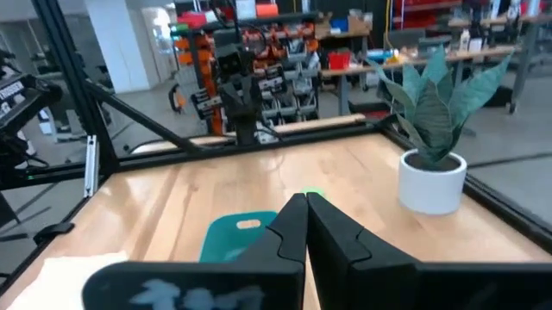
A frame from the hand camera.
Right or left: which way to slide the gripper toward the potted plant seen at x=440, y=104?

right

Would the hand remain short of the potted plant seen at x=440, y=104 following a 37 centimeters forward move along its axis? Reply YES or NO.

NO

